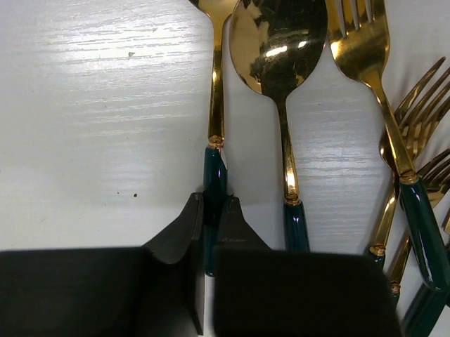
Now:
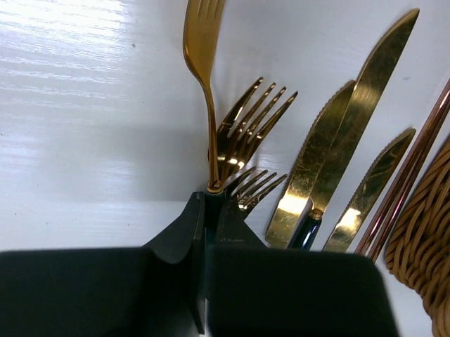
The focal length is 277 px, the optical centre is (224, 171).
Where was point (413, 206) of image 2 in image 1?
out of view
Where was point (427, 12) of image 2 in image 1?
out of view
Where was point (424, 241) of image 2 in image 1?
out of view
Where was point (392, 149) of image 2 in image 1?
out of view
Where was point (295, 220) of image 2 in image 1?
out of view
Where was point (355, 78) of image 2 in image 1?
out of view
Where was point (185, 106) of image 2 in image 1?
[360, 101]
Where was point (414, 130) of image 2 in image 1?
out of view
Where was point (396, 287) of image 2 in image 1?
out of view
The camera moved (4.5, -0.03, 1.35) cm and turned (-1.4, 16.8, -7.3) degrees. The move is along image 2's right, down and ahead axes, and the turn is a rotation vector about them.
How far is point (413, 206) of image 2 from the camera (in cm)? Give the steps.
Match in image 1: out of view, so can't triangulate
Depth: about 18.6 cm
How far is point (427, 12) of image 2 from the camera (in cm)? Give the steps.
Match in image 1: out of view, so can't triangulate
Depth: about 12.8 cm
